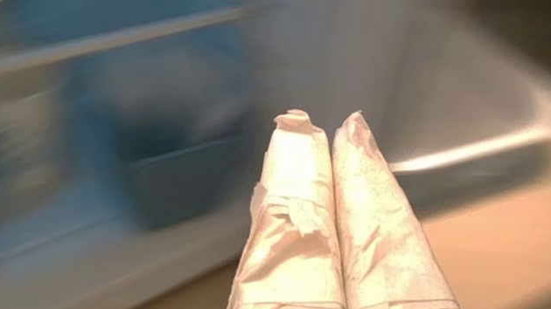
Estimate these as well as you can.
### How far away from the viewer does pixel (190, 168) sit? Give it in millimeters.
I'd say 384 millimetres.

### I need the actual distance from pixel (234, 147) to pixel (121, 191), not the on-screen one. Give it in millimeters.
Estimated: 89 millimetres.

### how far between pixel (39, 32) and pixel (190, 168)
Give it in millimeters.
Straight line: 131 millimetres.

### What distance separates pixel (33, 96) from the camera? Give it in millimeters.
388 millimetres or so.

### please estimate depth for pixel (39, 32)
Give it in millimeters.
373 millimetres, roughly.

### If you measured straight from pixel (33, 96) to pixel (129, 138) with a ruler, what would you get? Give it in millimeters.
My estimate is 74 millimetres.

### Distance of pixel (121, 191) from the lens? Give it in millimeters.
Estimated at 409 millimetres.

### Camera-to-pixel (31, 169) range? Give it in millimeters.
I'd say 421 millimetres.

